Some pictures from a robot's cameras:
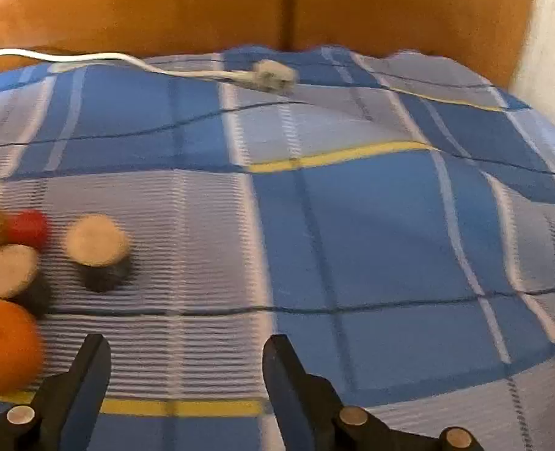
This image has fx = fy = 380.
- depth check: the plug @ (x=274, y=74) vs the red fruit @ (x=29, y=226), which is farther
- The plug.
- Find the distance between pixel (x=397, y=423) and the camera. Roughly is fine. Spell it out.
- Fourteen centimetres.
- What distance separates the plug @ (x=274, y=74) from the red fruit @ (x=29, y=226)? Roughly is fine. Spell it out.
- Twenty-three centimetres.
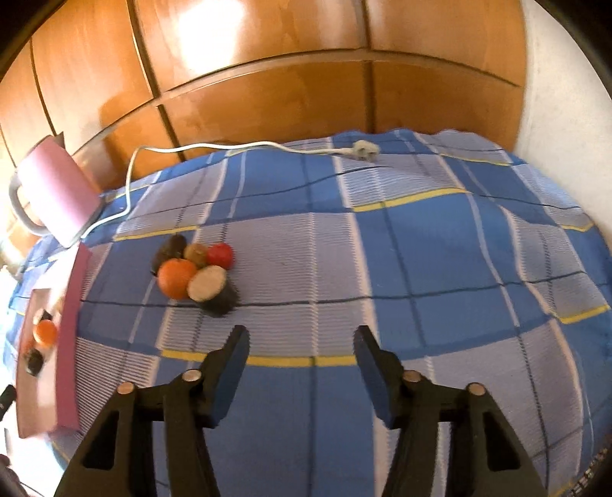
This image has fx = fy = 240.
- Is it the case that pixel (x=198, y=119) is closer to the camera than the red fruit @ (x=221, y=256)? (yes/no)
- No.
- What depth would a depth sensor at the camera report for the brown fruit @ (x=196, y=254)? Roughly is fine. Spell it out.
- Twenty centimetres.
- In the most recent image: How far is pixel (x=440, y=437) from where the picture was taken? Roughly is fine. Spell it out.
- Ten centimetres.
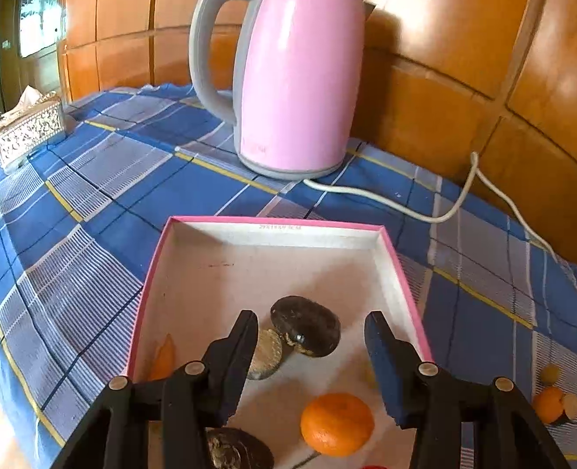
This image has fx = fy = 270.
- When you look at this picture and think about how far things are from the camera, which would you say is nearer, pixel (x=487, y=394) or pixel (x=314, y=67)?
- Pixel (x=487, y=394).
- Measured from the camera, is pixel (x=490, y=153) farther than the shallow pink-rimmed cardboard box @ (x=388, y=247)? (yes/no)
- Yes.
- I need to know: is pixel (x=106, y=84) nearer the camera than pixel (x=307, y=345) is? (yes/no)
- No.
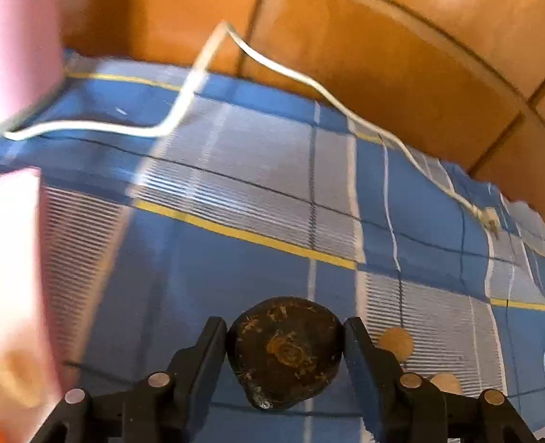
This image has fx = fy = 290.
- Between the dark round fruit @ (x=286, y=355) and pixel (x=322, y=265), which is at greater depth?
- Pixel (x=322, y=265).
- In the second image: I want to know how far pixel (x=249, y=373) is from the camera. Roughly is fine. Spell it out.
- Fifteen centimetres.
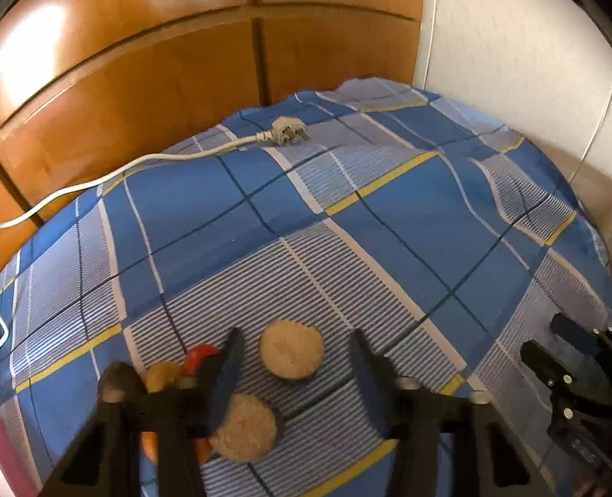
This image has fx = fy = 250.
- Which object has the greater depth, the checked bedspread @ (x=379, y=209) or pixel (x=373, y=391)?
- The checked bedspread @ (x=379, y=209).
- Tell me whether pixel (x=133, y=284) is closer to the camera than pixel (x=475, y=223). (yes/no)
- Yes.
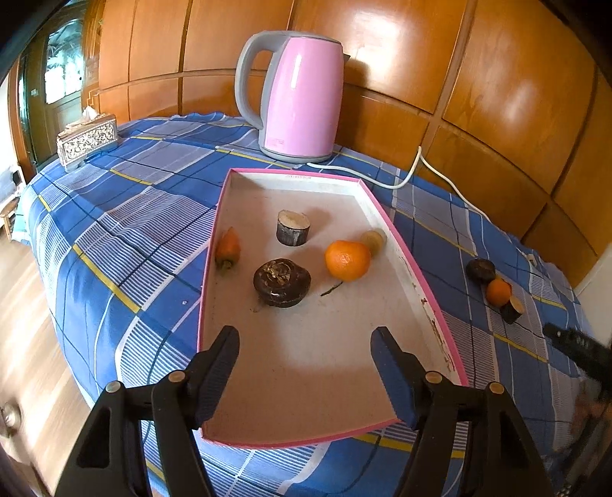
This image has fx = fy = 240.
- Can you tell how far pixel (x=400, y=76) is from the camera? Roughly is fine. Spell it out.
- Thirty-five centimetres.
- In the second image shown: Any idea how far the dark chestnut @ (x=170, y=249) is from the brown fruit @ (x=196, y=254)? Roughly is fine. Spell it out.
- Three centimetres.
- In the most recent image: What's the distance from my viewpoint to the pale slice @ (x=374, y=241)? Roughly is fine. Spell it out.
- Twenty-four centimetres.
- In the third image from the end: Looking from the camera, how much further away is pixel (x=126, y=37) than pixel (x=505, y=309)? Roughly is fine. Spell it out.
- Four centimetres.
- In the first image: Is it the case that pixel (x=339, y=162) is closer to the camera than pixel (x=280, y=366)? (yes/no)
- No.
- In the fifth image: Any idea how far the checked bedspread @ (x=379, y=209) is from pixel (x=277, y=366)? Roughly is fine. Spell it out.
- Fifteen centimetres.
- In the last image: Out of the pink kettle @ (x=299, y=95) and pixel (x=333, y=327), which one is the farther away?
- The pink kettle @ (x=299, y=95).
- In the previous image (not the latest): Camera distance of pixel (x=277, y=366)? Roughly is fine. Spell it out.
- Eleven centimetres.
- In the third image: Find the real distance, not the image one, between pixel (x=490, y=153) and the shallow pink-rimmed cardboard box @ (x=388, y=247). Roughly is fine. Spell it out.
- Twenty-nine centimetres.
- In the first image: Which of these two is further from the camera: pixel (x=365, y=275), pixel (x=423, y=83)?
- Pixel (x=423, y=83).
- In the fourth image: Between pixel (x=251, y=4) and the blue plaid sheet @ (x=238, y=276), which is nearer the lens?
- The blue plaid sheet @ (x=238, y=276).
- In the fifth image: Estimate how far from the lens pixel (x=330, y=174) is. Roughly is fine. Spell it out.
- Twenty centimetres.
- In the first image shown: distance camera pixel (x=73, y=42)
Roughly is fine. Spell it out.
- Thirty-five centimetres.
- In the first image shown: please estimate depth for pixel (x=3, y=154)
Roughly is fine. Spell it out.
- Twenty-three centimetres.
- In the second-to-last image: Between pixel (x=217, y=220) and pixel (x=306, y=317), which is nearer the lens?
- Pixel (x=306, y=317).
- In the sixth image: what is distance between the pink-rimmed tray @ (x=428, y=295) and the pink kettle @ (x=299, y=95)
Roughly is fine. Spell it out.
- Thirty-four centimetres.
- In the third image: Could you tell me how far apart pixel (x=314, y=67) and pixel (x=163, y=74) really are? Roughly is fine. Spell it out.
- Fifty-four centimetres.
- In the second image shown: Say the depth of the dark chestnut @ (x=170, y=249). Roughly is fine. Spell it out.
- Twenty centimetres.
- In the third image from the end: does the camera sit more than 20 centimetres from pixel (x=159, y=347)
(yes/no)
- No.
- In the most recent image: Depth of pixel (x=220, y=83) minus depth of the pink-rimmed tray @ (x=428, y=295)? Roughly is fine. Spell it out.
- Thirty-one centimetres.
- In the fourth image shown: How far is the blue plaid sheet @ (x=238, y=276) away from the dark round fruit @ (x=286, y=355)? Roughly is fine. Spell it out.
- Eight centimetres.
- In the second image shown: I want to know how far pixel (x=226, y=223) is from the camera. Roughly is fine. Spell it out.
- Twenty-five centimetres.
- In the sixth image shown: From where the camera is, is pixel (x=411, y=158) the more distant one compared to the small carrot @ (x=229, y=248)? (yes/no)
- Yes.
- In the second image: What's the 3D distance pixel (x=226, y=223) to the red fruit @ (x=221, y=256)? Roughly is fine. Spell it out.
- Seven centimetres.
